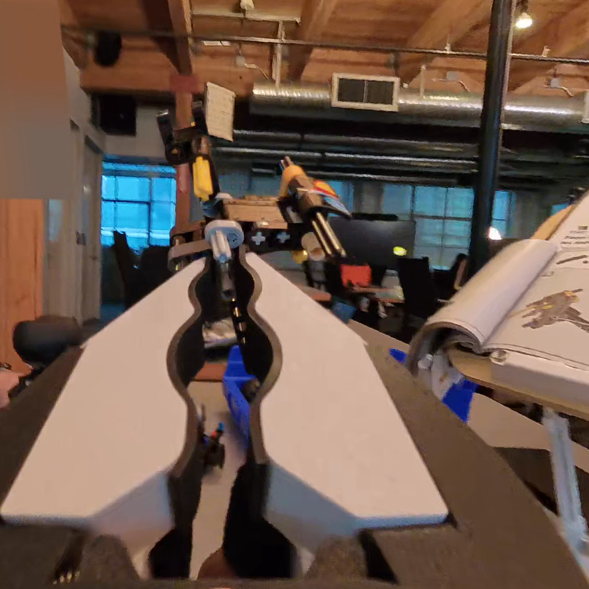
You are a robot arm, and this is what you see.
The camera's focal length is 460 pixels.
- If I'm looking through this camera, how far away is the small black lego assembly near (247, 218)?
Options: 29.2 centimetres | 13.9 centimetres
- 13.9 centimetres
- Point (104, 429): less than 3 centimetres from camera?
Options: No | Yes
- No
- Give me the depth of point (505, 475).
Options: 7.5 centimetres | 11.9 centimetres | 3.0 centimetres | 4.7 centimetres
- 7.5 centimetres
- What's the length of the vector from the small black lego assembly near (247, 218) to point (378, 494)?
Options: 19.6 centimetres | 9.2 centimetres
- 9.2 centimetres
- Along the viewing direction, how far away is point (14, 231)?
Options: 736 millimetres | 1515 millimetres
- 736 millimetres
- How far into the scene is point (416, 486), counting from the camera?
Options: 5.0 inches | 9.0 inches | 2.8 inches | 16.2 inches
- 2.8 inches
